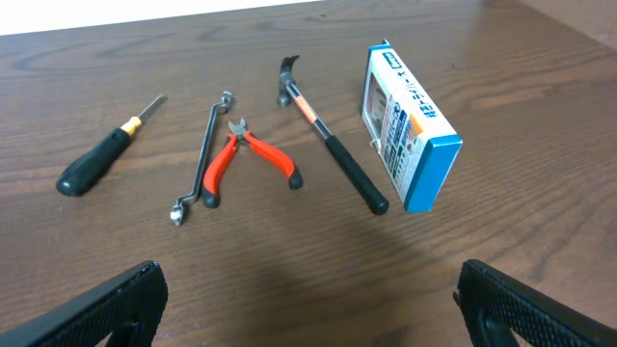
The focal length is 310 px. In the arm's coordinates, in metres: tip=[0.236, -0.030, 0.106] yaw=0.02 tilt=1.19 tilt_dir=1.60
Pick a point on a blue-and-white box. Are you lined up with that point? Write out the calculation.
Blue-and-white box: pixel (410, 126)
Spot straight below the gripper: below the image
Gap right in the image ≈ 0.073 m
Gap up in the image ≈ 0.137 m
Image right, in the arm's axes = (cos(yaw), sin(yaw)) = (cos(0.02), sin(0.02)) = (1.000, 0.020)
Image up, in the arm's axes = (-sin(yaw), cos(yaw)) = (-0.020, 1.000)
Move = gap right * image right + gap up * image up = 0.073 * (1.000, 0.020) + 0.137 * (-0.020, 1.000) = (0.070, 0.138) m
Target = tip + move = (0.236, -0.030) + (0.070, 0.138) = (0.306, 0.108) m
Length of the move = sqrt(0.070^2 + 0.138^2) = 0.155 m
Lined up (within 0.02 m)? 0.155 >= 0.02, so no
